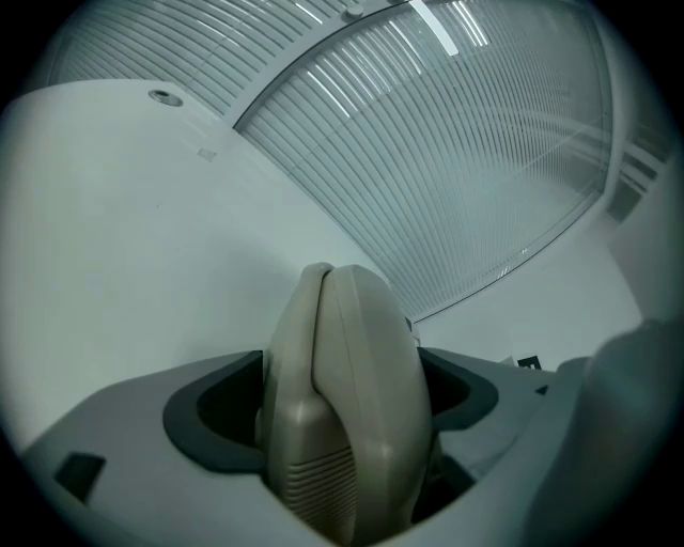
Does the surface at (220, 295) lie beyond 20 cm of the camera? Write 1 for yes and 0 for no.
0
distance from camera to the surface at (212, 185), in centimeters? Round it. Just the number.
14
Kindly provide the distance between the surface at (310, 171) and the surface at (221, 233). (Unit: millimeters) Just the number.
295
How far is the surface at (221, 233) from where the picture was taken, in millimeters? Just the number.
125
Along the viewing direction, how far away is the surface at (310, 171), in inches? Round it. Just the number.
13
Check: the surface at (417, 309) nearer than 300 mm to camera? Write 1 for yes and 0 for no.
0
